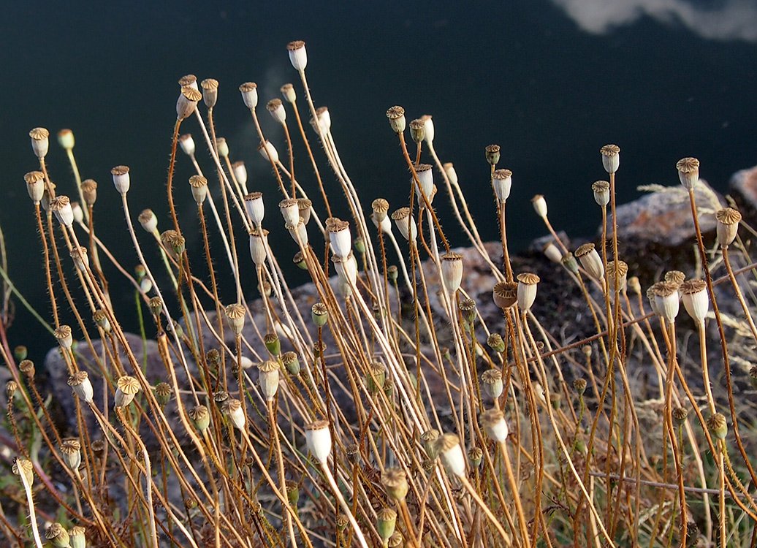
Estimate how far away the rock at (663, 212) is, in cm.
245.3
